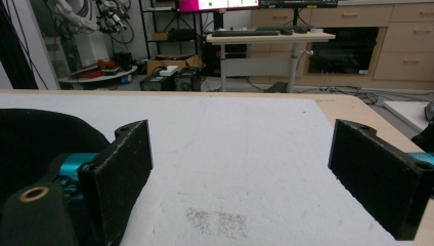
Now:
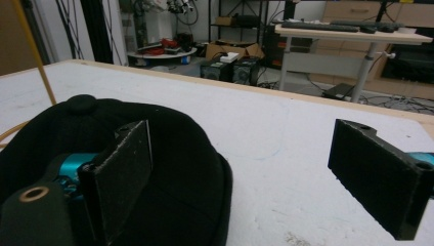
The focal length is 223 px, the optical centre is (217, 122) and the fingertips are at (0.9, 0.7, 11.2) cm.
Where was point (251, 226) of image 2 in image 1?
[155, 210]
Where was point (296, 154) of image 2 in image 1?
[207, 142]
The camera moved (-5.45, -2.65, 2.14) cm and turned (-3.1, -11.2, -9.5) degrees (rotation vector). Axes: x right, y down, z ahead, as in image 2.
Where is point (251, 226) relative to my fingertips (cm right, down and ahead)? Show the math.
In image 1: (155, 210)
Lens distortion: small
With the camera's turn undone = (155, 210) rotated by (3.1, 11.2, 9.5) degrees = (189, 186)
Parallax in x = 189 - 251 = -62 px
Pixels from centre = 189 - 217 = -28 px
Depth = (focal length * move right - pixels from centre * move ahead) / parallax = (223 * (-5.45) - (-28) * 2.14) / (-62) = (-1215.35 - (-59.92)) / (-62) = -1155.43 / (-62) = 18.6 cm
Right of the camera = (x - centre x) * depth / focal length = (251 - 217) * 18.6 / 223 = 2.8 cm
Down from the camera = (y - centre y) * depth / focal length = (226 - 122) * 18.6 / 223 = 8.7 cm
Offset = (right, down, depth) - fingertips = (2.8, 8.7, 18.6) - (0.9, 0.7, 11.2) = (1.9, 8.0, 7.4) cm
Between the fingers? no
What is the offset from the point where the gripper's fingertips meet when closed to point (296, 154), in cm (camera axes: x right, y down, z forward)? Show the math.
In image 1: (207, 142)
Lens distortion: small
With the camera's turn undone = (207, 142) rotated by (3.1, 11.2, 9.5) degrees = (248, 132)
Parallax in x = 248 - 296 = -48 px
Pixels from centre = 248 - 217 = 31 px
Depth = (focal length * move right - pixels from centre * move ahead) / parallax = (223 * (-5.45) - 31 * 2.14) / (-48) = (-1215.35 - 66.34) / (-48) = -1281.69 / (-48) = 26.7 cm
Right of the camera = (x - centre x) * depth / focal length = (296 - 217) * 26.7 / 223 = 9.5 cm
Down from the camera = (y - centre y) * depth / focal length = (154 - 122) * 26.7 / 223 = 3.8 cm
Offset = (right, down, depth) - fingertips = (9.5, 3.8, 26.7) - (0.9, 0.7, 11.2) = (8.6, 3.1, 15.5) cm
Between the fingers? no
